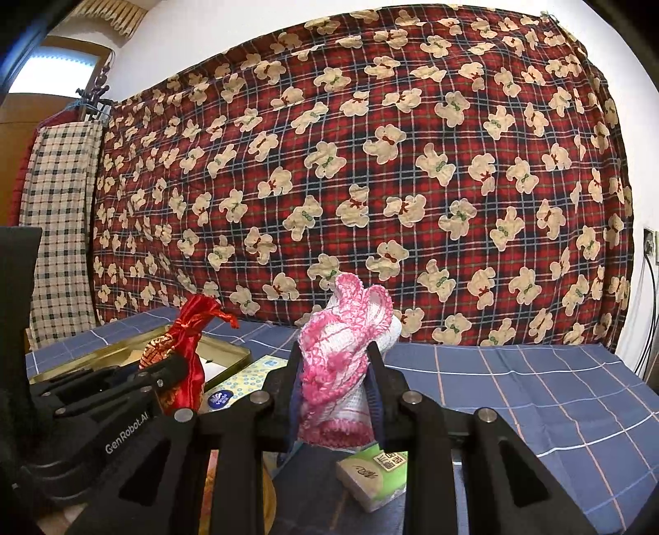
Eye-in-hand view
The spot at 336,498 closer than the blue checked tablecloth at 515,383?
Yes.

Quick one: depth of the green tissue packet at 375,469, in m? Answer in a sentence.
The camera is separated from the green tissue packet at 375,469 by 0.150 m.

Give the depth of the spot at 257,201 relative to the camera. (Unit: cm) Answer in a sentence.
Along the camera's viewing axis, the spot at 257,201 is 45.9 cm out.

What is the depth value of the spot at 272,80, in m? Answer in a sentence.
From the viewpoint of this photo, the spot at 272,80 is 0.418 m away.

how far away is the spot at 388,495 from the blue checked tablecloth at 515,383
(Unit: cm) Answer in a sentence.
The vector from the blue checked tablecloth at 515,383 to the spot at 388,495 has a length of 27.9 cm.

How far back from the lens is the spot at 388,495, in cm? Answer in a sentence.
The spot at 388,495 has a depth from the camera of 12.7 cm.

